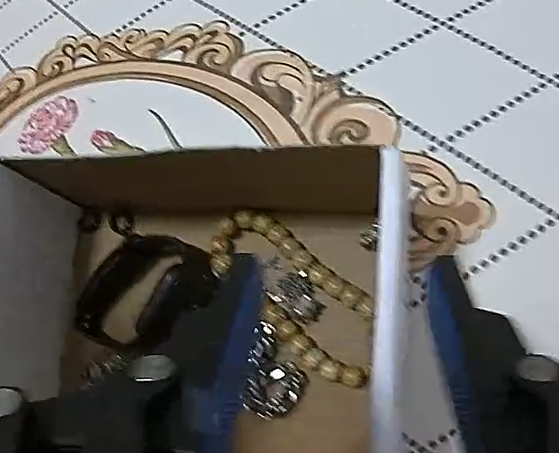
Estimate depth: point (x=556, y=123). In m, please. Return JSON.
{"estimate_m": 0.212}
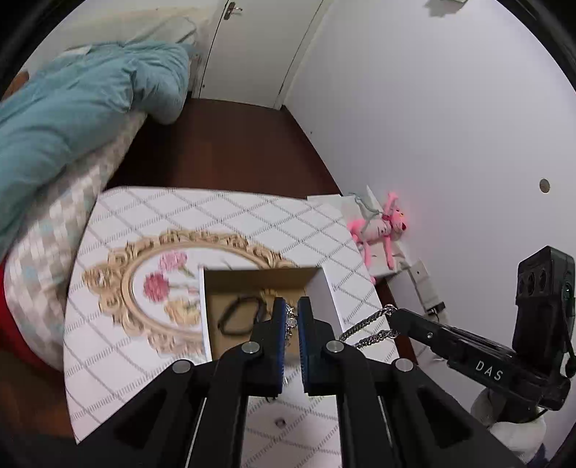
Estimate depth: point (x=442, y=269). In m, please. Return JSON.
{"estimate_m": 0.715}
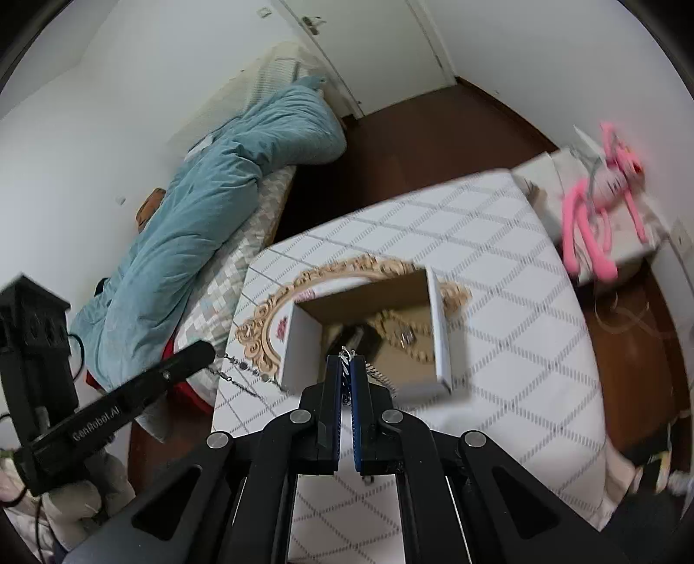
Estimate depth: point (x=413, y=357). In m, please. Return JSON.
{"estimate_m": 0.298}
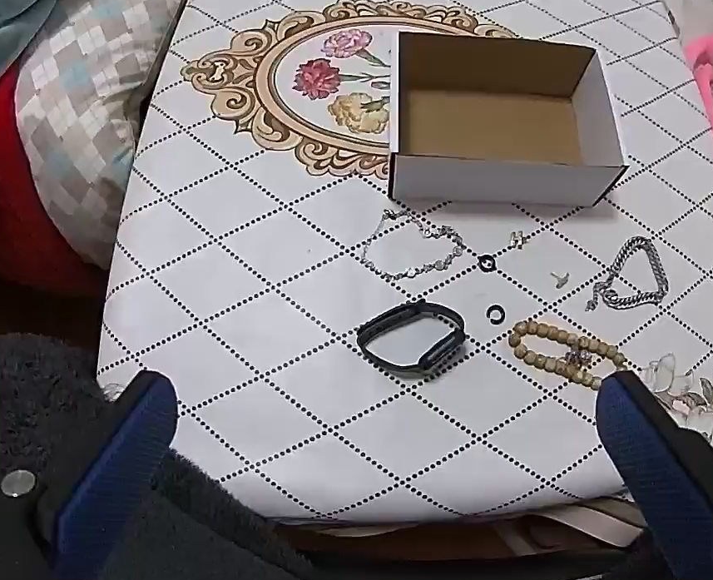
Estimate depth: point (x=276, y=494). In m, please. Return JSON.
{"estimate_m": 0.347}
